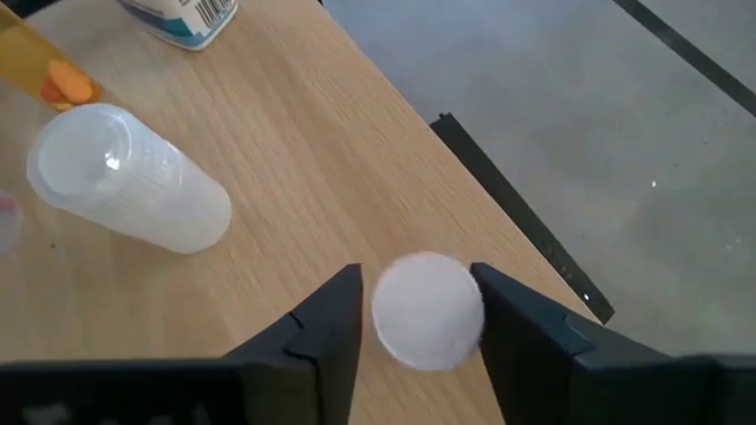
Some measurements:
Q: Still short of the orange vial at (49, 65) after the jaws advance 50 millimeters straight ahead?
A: Yes
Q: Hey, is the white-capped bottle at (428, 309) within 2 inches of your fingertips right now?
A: Yes
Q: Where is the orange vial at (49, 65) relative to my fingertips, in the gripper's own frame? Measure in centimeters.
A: Left by 15.0 centimeters, then up by 5.8 centimeters, then forward by 7.2 centimeters
